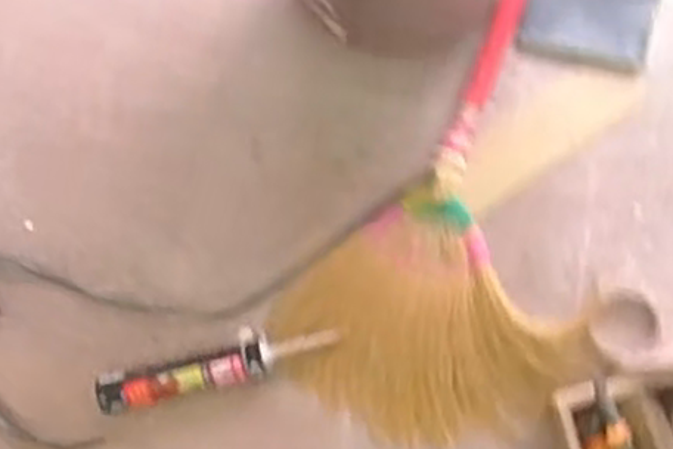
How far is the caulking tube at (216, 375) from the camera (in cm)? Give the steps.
Opposite edges: (96, 402), (338, 333)
Actual span ≈ 30.4 cm
Apparent span = sqrt((338 - 96)^2 + (402 - 333)^2) = 252 px
Focal length ≈ 1050 px
Depth = focal length * actual span / apparent span = 1050 * 30.4 / 252 = 126.7 cm
